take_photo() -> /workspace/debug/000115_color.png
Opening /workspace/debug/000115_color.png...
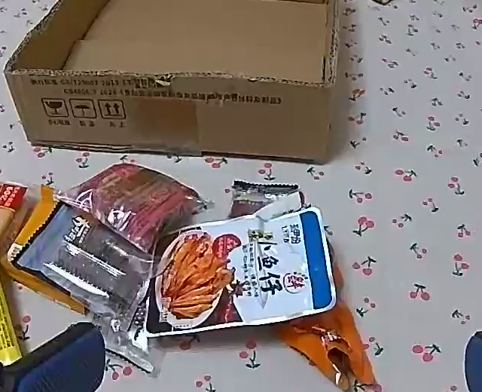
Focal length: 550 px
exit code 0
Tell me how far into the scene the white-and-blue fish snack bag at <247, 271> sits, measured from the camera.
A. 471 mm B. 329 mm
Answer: B
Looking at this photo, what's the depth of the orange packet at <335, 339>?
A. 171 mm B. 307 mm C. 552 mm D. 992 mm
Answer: B
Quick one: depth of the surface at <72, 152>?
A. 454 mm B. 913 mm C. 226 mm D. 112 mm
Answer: A
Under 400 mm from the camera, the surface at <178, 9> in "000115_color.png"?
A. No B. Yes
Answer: A
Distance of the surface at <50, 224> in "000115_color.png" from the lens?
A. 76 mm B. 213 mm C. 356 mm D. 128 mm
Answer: C
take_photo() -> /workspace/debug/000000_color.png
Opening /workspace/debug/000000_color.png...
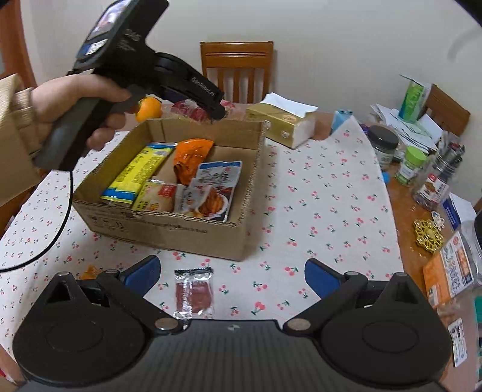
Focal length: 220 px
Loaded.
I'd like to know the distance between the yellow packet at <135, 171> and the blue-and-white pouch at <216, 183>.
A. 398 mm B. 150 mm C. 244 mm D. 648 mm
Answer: B
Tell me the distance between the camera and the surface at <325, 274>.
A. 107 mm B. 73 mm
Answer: A
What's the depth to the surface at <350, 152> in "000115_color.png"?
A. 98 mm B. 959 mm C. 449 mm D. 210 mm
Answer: C
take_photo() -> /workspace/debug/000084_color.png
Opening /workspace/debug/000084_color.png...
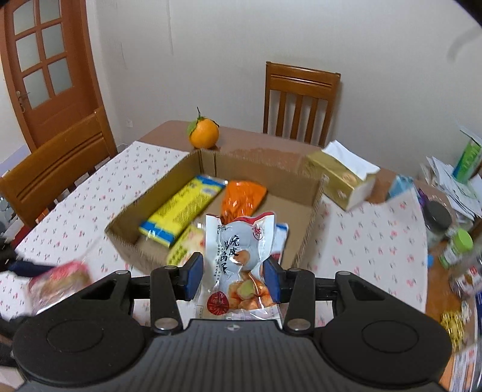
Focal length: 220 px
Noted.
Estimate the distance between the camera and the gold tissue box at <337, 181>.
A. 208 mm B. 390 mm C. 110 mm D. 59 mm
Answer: B
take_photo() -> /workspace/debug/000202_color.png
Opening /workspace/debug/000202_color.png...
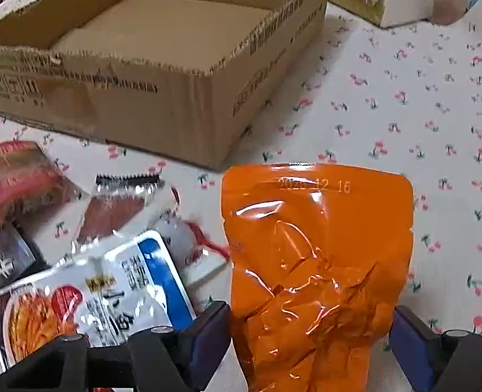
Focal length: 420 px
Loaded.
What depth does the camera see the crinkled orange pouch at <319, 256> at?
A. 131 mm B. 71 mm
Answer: A
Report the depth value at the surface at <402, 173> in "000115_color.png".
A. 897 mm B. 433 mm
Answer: B
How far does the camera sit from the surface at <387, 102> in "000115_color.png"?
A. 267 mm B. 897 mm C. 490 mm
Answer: C
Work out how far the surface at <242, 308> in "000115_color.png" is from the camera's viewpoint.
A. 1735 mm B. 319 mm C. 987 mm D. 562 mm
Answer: B
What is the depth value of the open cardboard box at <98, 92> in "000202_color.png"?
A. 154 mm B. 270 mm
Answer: B
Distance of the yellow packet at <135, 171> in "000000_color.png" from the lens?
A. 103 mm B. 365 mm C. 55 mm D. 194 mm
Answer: B
